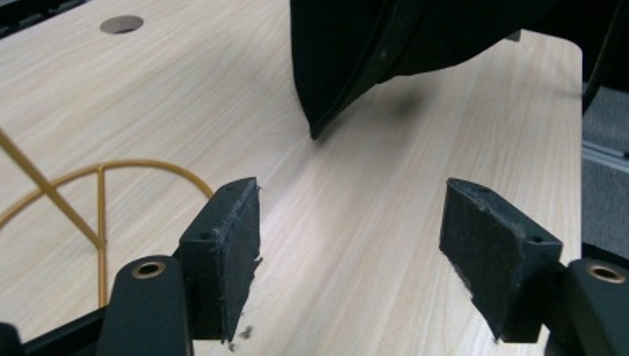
Query: quick q: the surface at (8, 134) under 20 centimeters from the cam? (Y/N)
Result: N
Query: Can you see whether the surface at (284, 219) or the surface at (508, 95) is farther from the camera?
Result: the surface at (508, 95)
Query: What's the camera depth reading for the surface at (333, 331)?
Result: 20.4 centimeters
Query: How far apart, point to point, are the surface at (8, 134) and the surface at (370, 260)?
Result: 31.8 centimeters
Query: Say the depth of the surface at (370, 260).
Result: 23.4 centimeters
Query: Not the pixel distance, the real one: how far is the surface at (508, 95) from the surface at (333, 331)?
Result: 30.6 centimeters
